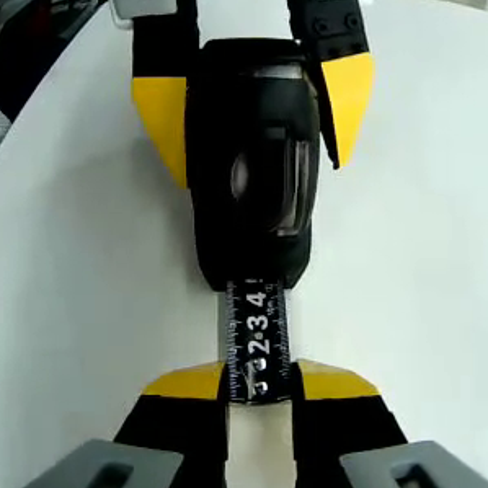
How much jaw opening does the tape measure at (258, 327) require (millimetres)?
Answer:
22 mm
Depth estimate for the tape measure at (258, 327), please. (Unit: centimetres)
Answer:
12.4 cm
